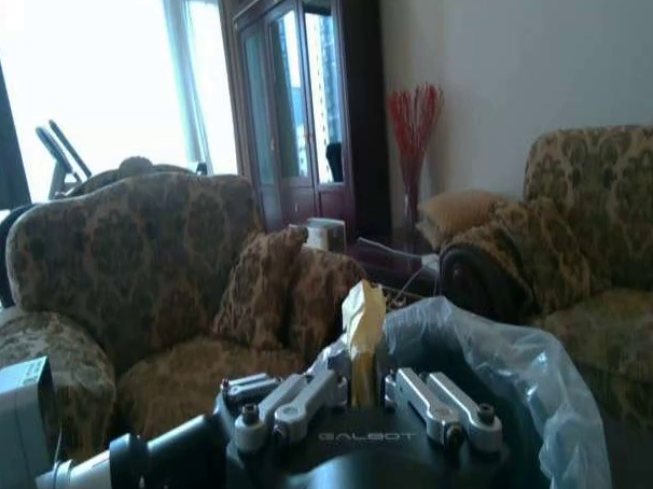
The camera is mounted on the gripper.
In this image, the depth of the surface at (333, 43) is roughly 2.56 m.
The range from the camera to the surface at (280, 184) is 3.40 m.
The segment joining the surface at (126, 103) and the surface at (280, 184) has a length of 1.56 m.
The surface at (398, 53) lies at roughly 2.64 m from the camera.
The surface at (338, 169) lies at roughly 2.73 m from the camera.
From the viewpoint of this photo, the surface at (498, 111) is 2.12 m away.
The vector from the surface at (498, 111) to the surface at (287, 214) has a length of 1.94 m.
